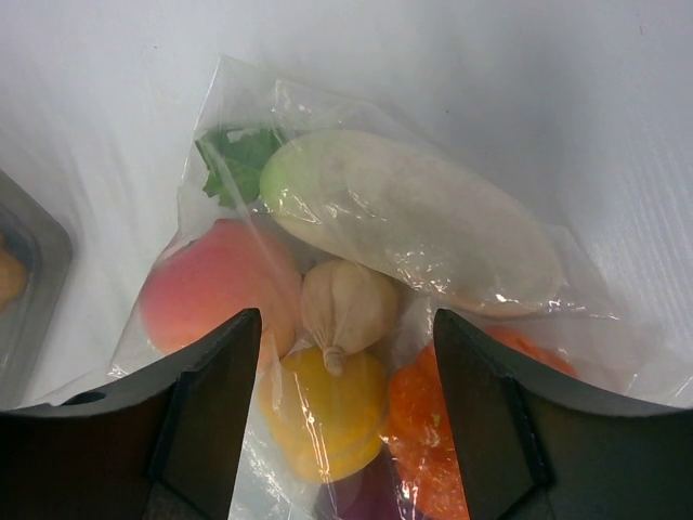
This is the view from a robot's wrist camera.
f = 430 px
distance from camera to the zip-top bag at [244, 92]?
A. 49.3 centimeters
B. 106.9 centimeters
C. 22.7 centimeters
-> C.
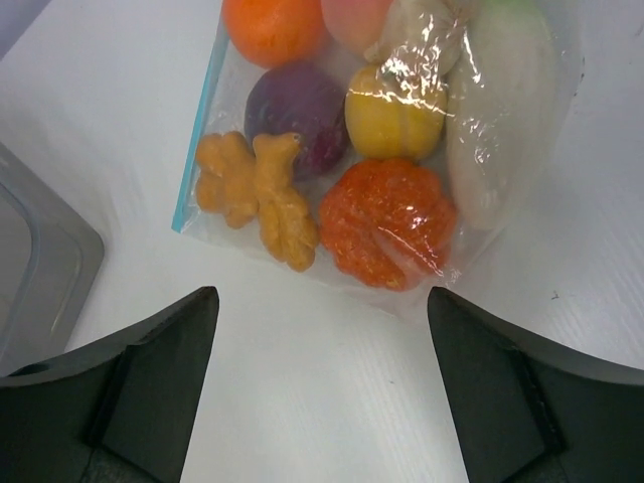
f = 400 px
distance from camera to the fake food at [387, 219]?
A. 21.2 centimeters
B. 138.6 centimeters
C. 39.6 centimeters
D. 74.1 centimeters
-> A.
